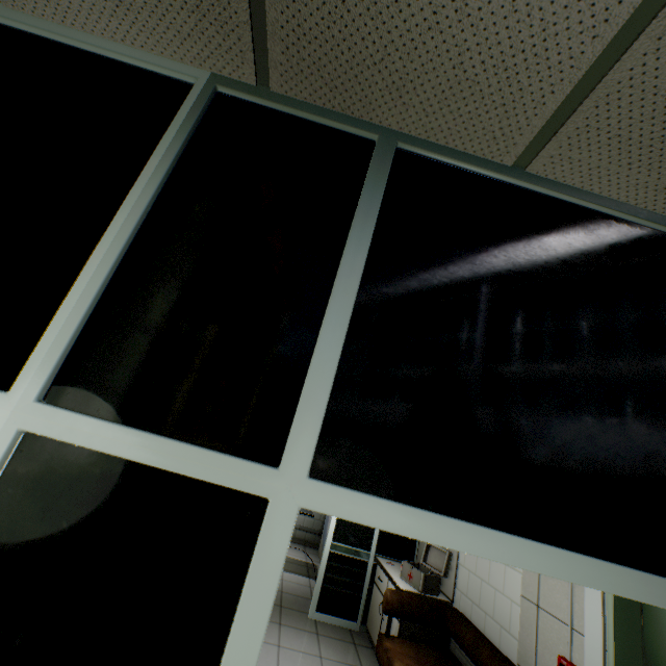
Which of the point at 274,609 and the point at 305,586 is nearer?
the point at 274,609

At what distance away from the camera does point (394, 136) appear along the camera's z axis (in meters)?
1.24

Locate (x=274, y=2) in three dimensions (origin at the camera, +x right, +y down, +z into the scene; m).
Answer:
(-0.17, -0.98, 0.98)

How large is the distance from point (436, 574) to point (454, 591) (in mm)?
237

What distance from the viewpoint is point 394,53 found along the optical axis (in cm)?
102

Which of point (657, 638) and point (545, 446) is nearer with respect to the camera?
point (545, 446)

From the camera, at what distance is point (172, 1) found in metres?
1.05

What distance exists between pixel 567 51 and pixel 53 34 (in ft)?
5.58

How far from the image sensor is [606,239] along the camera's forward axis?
1.25m

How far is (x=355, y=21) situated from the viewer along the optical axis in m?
0.97

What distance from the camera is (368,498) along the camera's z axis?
2.75 ft

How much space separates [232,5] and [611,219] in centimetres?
151

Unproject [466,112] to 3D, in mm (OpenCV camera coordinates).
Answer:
(453, -745, 1127)

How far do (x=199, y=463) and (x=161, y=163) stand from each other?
0.93m

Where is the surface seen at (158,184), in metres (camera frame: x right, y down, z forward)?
(-0.55, -0.47, 1.05)

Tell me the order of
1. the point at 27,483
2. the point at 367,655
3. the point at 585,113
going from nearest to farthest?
the point at 27,483
the point at 585,113
the point at 367,655

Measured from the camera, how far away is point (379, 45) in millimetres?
1014

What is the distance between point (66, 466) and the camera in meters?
0.80

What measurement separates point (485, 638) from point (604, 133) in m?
4.04

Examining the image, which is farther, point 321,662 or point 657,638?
point 657,638

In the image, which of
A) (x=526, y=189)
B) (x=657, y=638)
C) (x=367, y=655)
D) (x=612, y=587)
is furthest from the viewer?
(x=657, y=638)

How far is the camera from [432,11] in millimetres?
910

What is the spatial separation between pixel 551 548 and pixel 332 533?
16.0 ft
